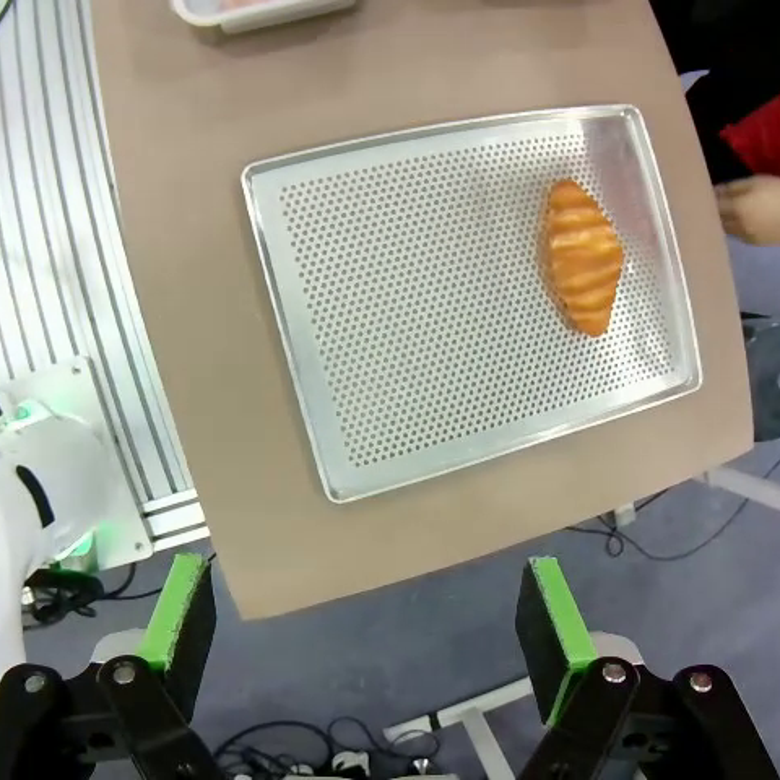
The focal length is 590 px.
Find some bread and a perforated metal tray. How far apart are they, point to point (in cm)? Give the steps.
Bread: pixel (580, 251), depth ≈ 48.7 cm
Perforated metal tray: pixel (436, 358), depth ≈ 52.4 cm
Offset across the image ≈ 15.9 cm
Depth offset = 52.4 - 48.7 = 3.7 cm
Distance = √(offset across the image² + depth offset²) = √(15.9² + 3.7²) = 16.3 cm
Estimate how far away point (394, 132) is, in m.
0.483
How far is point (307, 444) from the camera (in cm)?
51.8
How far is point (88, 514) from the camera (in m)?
0.562
